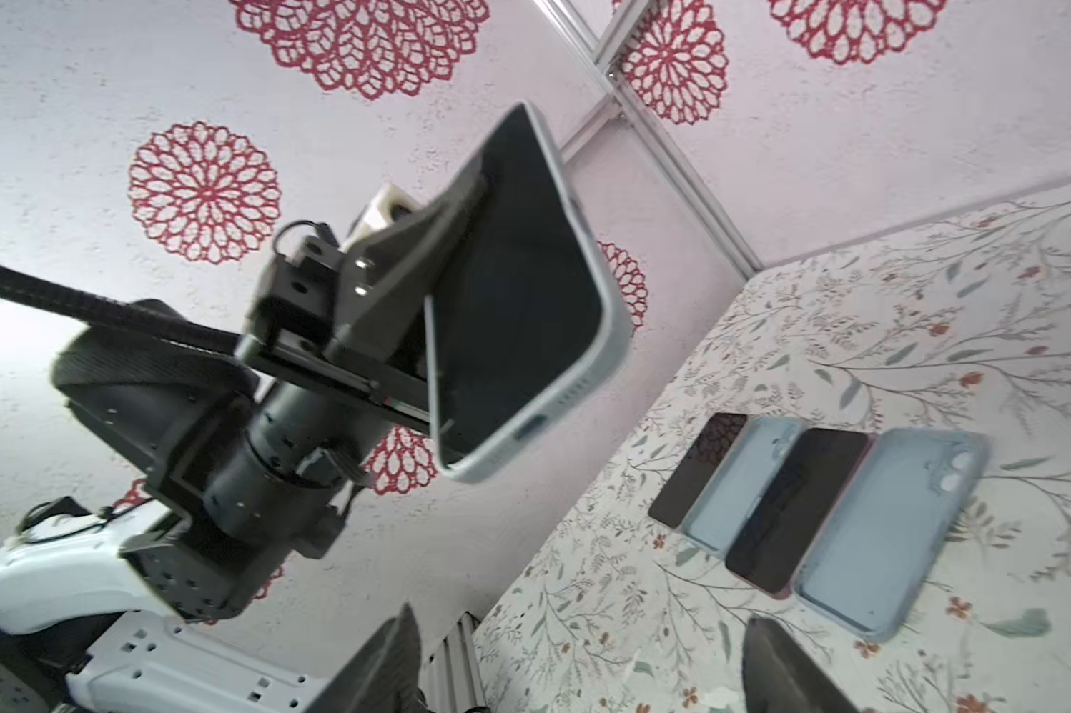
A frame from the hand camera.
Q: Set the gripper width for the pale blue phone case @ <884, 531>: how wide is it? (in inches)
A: approximately 2.9 in
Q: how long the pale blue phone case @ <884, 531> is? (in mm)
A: approximately 151 mm
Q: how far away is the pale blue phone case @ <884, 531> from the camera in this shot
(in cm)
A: approximately 33.3 cm
